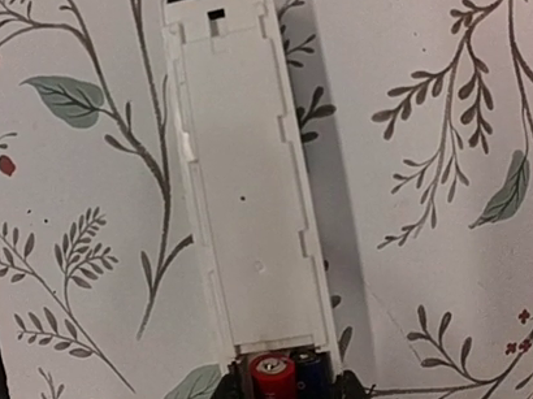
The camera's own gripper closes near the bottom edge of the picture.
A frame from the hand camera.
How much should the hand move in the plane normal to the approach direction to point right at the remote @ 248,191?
0.009 metres to the left; 0.039 metres up

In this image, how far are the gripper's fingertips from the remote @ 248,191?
0.047 metres

